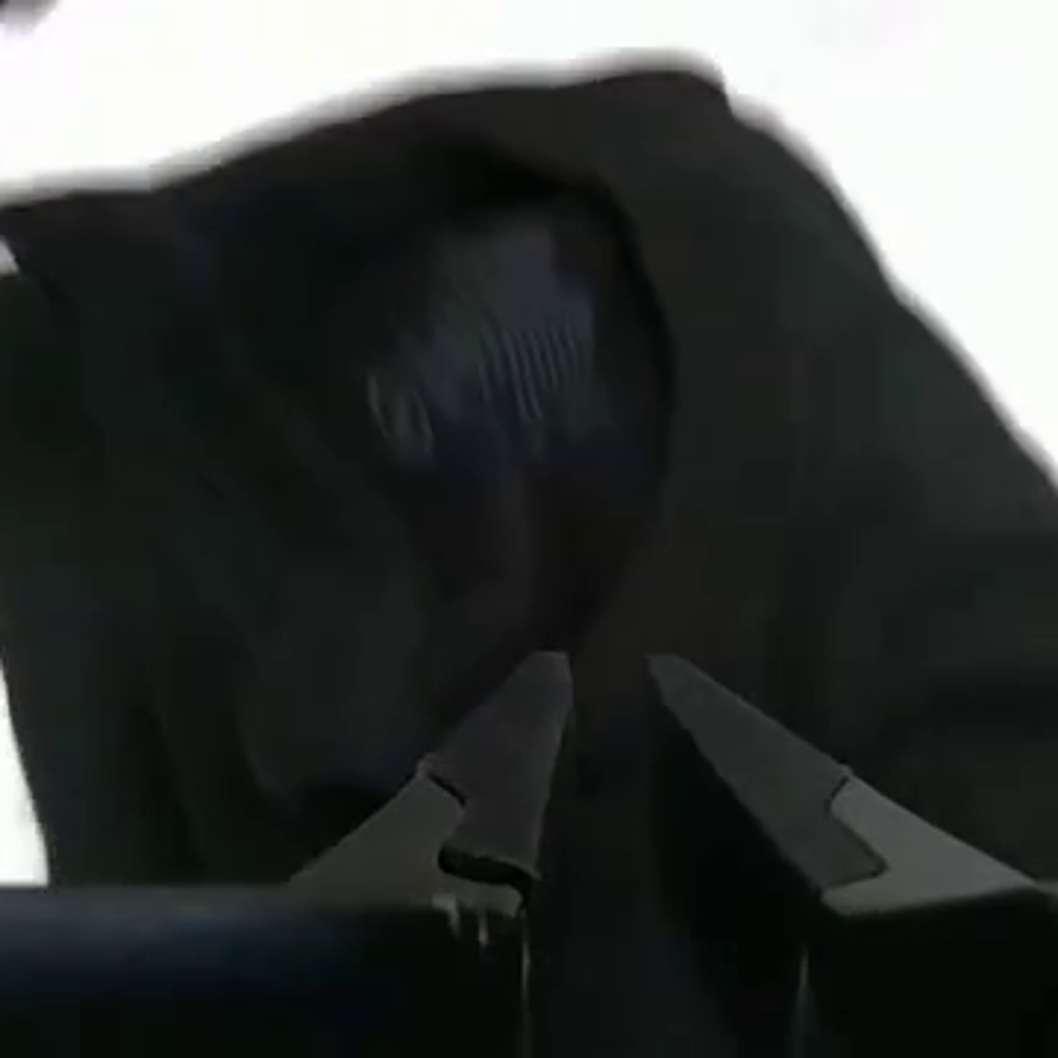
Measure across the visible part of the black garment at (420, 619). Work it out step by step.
Real span ~ 23.1 cm
Edges: (17, 727), (1031, 457)
Span in pixels = sqrt((1031 - 17)**2 + (727 - 457)**2) = 1049 px
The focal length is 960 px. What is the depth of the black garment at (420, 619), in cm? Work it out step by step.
Distance = focal length * real span / span in pixels = 960 * 23.1 / 1049 = 21.1 cm
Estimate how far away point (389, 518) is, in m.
0.200
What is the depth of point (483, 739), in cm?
8.1
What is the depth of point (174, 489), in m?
0.200
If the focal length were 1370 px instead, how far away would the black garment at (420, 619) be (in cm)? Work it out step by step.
Distance = focal length * real span / span in pixels = 1370 * 23.1 / 1049 = 30.2 cm
